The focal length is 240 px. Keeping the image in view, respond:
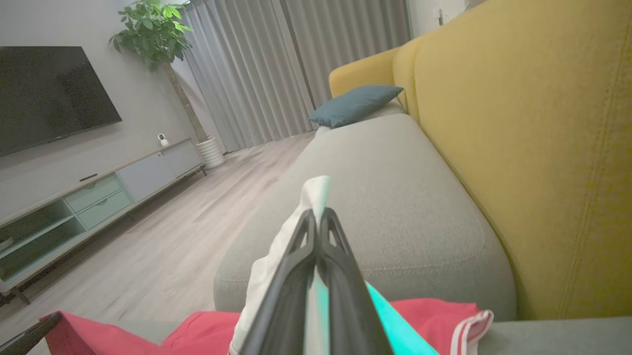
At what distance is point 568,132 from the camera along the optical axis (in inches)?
9.30

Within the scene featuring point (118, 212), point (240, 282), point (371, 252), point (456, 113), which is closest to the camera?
point (371, 252)

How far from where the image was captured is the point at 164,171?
8.095ft

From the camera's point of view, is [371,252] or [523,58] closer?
[523,58]

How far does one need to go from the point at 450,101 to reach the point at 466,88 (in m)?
0.148

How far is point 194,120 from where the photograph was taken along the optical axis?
3143 millimetres

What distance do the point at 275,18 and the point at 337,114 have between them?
2.532 metres

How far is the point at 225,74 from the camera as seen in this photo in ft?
11.514

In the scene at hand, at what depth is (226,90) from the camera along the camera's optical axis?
11.898 ft

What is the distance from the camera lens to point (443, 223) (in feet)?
1.376

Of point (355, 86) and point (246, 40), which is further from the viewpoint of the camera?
point (246, 40)

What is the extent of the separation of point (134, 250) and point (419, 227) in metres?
1.900

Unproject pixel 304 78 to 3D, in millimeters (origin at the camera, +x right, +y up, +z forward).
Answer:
(-157, 1634, 3331)

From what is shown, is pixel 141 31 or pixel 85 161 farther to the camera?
pixel 141 31

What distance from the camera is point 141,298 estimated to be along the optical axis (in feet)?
3.609

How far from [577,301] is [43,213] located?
2.587 meters

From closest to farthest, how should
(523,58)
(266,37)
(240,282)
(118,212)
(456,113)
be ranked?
(523,58) < (240,282) < (456,113) < (118,212) < (266,37)

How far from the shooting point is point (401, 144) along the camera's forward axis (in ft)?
2.642

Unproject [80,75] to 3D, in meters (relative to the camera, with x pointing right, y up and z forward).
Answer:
(-2.124, 1.102, 2.082)

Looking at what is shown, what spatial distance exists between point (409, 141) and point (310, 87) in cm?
291.4

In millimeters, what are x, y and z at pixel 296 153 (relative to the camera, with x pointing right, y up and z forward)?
(-224, 485, 2674)

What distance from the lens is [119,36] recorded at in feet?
8.223

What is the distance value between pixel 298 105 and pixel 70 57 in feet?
7.943
